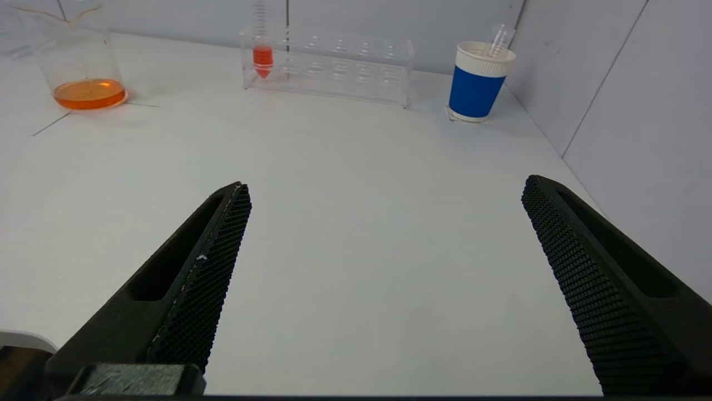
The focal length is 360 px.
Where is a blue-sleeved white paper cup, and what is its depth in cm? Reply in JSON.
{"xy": [480, 71], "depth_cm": 45.6}
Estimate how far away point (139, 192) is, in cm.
31.8
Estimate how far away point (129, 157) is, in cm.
35.8
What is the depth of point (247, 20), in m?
0.64
